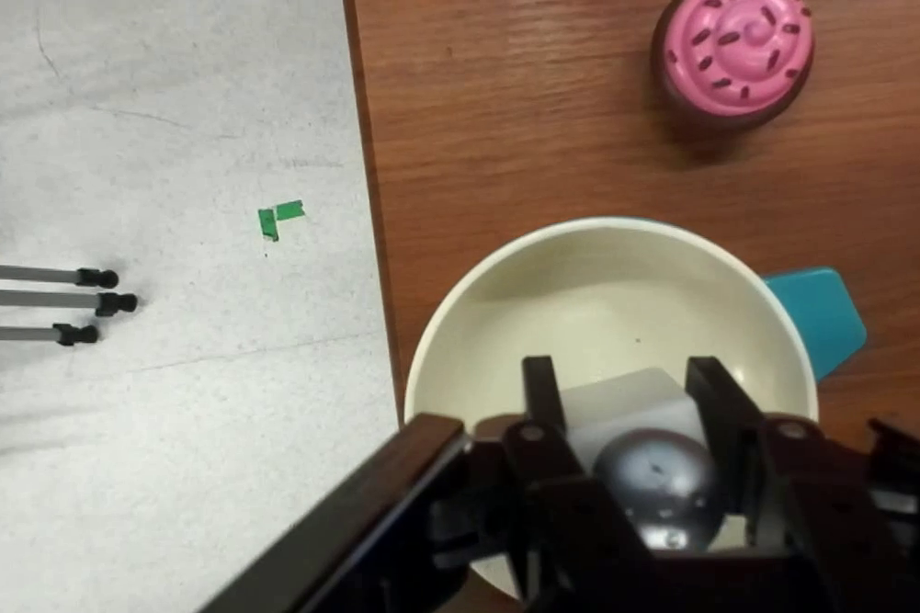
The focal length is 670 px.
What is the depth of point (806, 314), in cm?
19.8
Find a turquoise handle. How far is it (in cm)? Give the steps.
Position in the image: (818, 318)
Opposite edges: (798, 271), (846, 360)
Size in the image = √((846 − 798)² + (360 − 271)²) = 101 px
True size ≈ 3.0 cm
Distance from the camera = focal length × true size / size in the image = 670 × 3.0 / 101 = 19.9 cm
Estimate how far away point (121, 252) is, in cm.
101.3
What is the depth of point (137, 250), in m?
1.011
